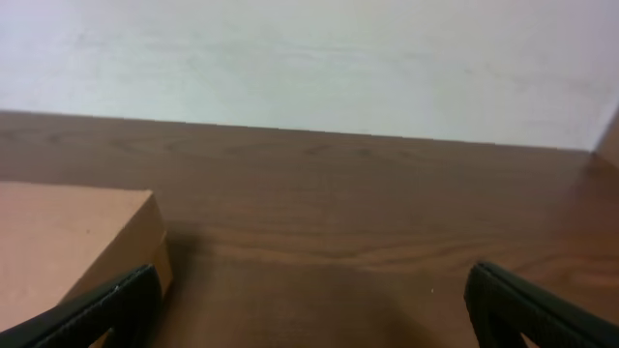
how far left-right is the box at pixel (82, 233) relative to the hand
Measure in millimeters. Answer in a sentence.
The TCP must translate sideways to align with the box, by 144 mm to the left.
Is the box still farther away than 210 mm along the line the tool tip is pointing? Answer yes or no.
no
